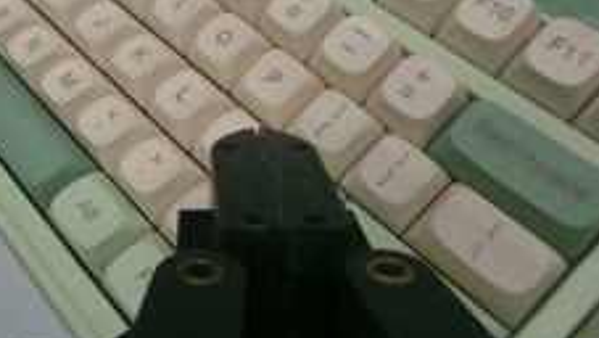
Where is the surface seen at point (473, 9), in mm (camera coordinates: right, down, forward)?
(41, -38, 143)

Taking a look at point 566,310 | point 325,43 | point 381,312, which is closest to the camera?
point 381,312

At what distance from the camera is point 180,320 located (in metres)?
0.060

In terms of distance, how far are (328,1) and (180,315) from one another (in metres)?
0.108

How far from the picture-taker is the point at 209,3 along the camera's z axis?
0.513 ft

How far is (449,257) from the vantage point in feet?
0.410

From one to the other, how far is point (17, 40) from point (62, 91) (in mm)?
26

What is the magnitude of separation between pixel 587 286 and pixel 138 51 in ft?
0.386

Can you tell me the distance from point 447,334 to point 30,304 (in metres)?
0.129

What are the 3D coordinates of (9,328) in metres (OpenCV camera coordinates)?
(-0.079, 0.044, 0.148)

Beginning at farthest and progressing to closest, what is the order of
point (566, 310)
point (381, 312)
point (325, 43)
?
1. point (325, 43)
2. point (566, 310)
3. point (381, 312)

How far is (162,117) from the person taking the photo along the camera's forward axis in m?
0.145

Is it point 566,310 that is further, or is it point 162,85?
point 162,85

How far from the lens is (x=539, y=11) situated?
15.0 cm

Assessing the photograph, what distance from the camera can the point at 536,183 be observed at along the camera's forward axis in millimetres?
127

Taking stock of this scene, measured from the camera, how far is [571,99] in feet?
0.447

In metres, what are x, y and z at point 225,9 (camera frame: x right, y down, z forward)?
(-0.021, -0.046, 0.161)

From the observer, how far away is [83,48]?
0.518ft

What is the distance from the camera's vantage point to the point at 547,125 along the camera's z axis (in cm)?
13.8

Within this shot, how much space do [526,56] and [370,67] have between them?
0.112 ft

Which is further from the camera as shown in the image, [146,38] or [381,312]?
[146,38]

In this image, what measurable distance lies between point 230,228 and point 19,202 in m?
0.090

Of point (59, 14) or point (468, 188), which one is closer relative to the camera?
point (468, 188)
